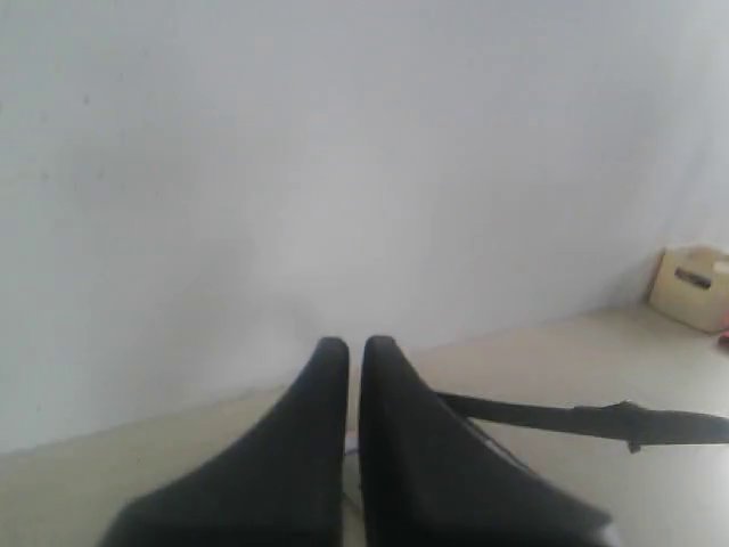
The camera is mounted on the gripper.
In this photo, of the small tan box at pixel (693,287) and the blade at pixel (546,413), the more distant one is the small tan box.
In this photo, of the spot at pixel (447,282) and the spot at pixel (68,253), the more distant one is the spot at pixel (447,282).
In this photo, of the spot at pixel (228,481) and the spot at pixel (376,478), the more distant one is the spot at pixel (376,478).
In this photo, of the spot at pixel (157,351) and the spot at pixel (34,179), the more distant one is the spot at pixel (157,351).
